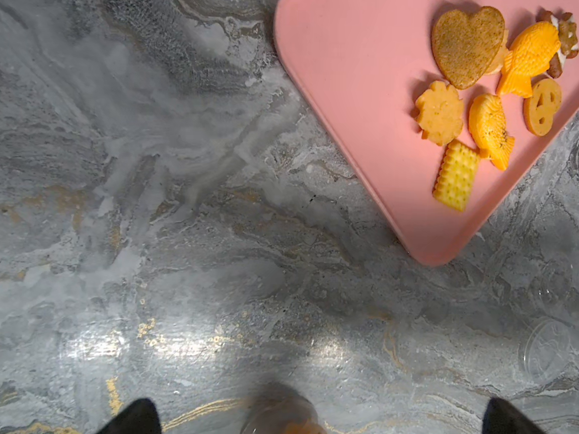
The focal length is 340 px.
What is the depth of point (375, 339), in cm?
27.4
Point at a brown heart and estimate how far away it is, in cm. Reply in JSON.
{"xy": [466, 37], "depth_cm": 24.4}
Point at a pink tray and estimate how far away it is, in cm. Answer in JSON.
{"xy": [358, 9], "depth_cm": 22.9}
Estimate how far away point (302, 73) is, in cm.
22.1
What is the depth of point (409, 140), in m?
0.258
